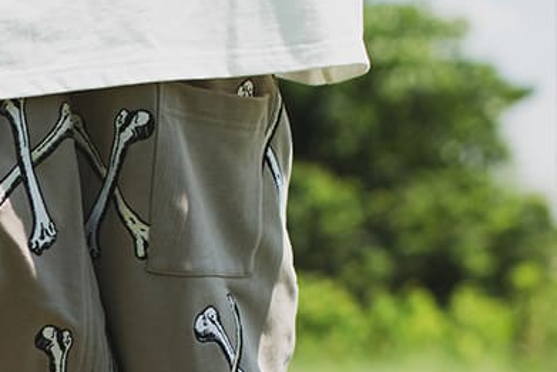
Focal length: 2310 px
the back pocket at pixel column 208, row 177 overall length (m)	0.17
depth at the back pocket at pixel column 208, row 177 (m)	1.91
